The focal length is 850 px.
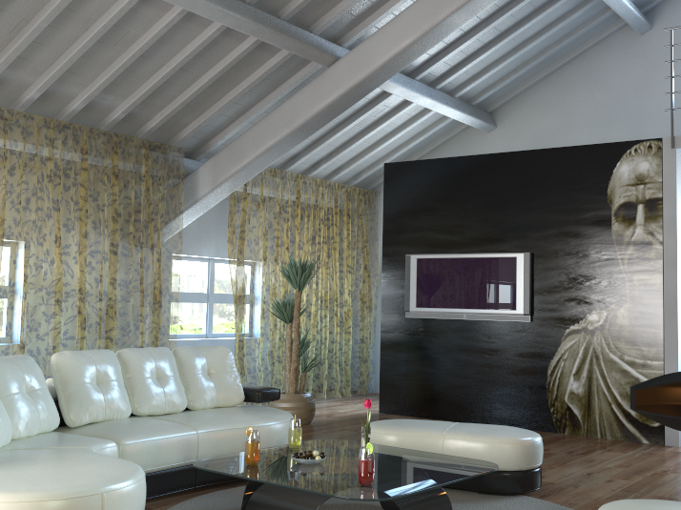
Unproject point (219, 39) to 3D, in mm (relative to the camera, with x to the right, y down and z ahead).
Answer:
(-998, -1783, 6944)

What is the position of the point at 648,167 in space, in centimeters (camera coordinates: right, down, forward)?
(266, -76, 733)

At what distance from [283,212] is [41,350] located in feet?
19.5

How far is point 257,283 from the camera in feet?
48.7

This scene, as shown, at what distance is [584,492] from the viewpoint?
5.20m

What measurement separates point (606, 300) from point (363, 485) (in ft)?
14.4

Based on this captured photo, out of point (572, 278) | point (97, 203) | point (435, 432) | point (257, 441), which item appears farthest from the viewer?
point (97, 203)

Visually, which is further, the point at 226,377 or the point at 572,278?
the point at 572,278

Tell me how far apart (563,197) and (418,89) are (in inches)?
74.1

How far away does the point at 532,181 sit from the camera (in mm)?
7933

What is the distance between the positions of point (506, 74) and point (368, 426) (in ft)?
20.0

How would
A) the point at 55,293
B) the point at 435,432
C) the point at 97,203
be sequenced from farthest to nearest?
the point at 55,293, the point at 97,203, the point at 435,432

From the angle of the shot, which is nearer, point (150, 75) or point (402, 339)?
point (150, 75)

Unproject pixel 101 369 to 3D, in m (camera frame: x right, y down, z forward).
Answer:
(-1.40, 0.67, 4.95)

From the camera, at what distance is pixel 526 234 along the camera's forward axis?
794cm

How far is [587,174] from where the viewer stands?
764 cm

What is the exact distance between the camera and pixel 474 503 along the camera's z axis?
15.6ft

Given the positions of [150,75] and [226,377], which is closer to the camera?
[226,377]

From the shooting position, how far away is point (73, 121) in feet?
23.9

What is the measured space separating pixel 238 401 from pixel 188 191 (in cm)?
313

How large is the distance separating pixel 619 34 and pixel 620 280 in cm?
327

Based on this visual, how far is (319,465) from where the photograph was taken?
13.8 feet

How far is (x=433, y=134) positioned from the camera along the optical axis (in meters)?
10.2
